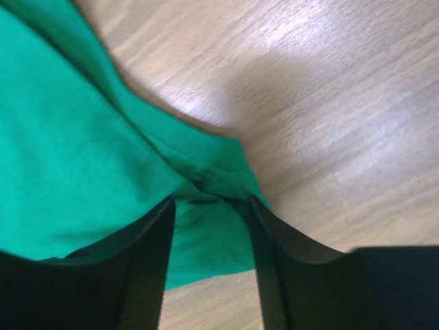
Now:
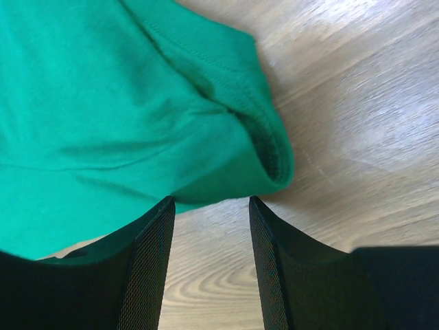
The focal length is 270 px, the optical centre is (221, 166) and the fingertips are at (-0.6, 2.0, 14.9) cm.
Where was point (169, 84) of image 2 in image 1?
[169, 182]
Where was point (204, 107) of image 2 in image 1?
[202, 198]
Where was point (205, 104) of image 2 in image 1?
[203, 195]
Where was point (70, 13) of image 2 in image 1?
[76, 127]
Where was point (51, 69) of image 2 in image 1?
[49, 167]
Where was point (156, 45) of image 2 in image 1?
[154, 146]
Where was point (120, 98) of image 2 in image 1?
[124, 195]
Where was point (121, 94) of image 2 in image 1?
[125, 192]
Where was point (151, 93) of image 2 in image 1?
[153, 190]
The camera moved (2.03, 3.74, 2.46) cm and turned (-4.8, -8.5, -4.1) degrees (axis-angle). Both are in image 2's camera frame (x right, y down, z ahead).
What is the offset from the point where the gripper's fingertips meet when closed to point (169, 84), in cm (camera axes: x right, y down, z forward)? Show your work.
In image 1: (169, 182)
Lens distortion: small
With the camera's turn undone = (169, 182) rotated by (4.8, 8.5, 4.1) degrees = (210, 157)
Disparity in y = 157 - 84 = 73 px
Pixels from centre = 157 - 166 = -9 px
Depth = (focal length × move down - pixels from centre × move ahead) / disparity = (270 × 3.74 - (-9) × 2.46) / 73 = (1009.8 - (-22.14)) / 73 = 1031.94 / 73 = 14.1 cm
Right of the camera = (x - centre x) × depth / focal length = (169 - 221) × 14.1 / 270 = -2.7 cm
Down from the camera = (y - centre y) × depth / focal length = (84 - 166) × 14.1 / 270 = -4.3 cm
Offset = (right, down, depth) - fingertips = (-2.7, -4.3, 14.1) - (-0.6, 2.0, 14.9) = (-2.1, -6.3, -0.8) cm
Between the fingers? no
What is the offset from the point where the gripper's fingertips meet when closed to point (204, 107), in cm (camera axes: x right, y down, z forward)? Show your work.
In image 1: (202, 198)
Lens distortion: small
With the camera's turn undone = (202, 198) rotated by (4.8, 8.5, 4.1) degrees = (241, 175)
Disparity in y = 175 - 107 = 68 px
Pixels from centre = 175 - 166 = 9 px
Depth = (focal length × move down - pixels from centre × move ahead) / disparity = (270 × 3.74 - 9 × 2.46) / 68 = (1009.8 - 22.14) / 68 = 987.66 / 68 = 14.5 cm
Right of the camera = (x - centre x) × depth / focal length = (204 - 221) × 14.5 / 270 = -0.9 cm
Down from the camera = (y - centre y) × depth / focal length = (107 - 166) × 14.5 / 270 = -3.2 cm
Offset = (right, down, depth) - fingertips = (-0.9, -3.2, 14.5) - (-0.6, 2.0, 14.9) = (-0.3, -5.2, -0.4) cm
Between the fingers? no
